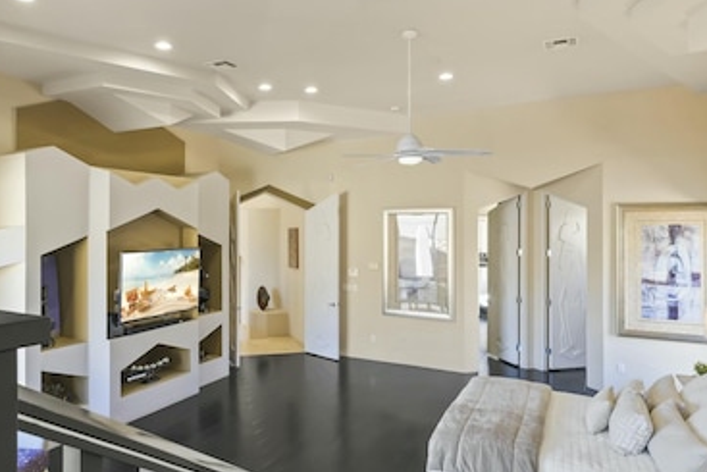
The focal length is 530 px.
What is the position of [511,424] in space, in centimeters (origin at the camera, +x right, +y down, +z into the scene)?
(94, 118, 357)

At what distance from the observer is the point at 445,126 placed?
7059mm

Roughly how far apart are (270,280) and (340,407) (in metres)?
4.04

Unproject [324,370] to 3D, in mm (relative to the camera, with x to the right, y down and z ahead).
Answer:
(-433, 1772, 7027)

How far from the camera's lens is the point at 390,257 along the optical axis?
7.46m

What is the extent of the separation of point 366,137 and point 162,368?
397 centimetres

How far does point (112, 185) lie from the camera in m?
4.60

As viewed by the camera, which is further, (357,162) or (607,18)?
(357,162)

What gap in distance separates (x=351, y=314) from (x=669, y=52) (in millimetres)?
4693

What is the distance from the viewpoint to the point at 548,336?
7.43 metres

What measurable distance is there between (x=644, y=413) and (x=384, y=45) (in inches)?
120

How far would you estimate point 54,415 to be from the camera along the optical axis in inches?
23.1

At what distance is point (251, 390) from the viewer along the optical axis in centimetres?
603

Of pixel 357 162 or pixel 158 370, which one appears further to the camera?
pixel 357 162

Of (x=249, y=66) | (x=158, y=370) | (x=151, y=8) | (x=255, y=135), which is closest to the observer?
(x=151, y=8)

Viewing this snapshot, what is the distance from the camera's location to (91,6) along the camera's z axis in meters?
3.23

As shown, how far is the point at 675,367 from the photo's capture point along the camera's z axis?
6.11 metres

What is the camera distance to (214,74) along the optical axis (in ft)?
15.7

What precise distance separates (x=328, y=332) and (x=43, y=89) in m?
4.89

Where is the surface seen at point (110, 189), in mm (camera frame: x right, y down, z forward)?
(-2245, -426, 4568)

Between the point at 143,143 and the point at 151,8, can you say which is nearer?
the point at 151,8

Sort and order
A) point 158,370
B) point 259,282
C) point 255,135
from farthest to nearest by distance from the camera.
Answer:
point 259,282 → point 255,135 → point 158,370

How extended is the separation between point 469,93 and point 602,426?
12.2 ft
